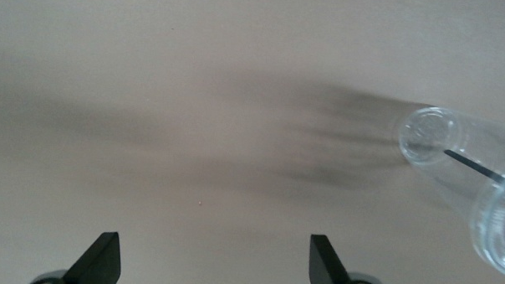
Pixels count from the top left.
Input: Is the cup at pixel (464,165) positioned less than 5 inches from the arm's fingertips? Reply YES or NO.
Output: NO
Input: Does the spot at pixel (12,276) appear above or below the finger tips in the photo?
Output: below
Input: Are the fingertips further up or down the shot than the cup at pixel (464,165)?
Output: down
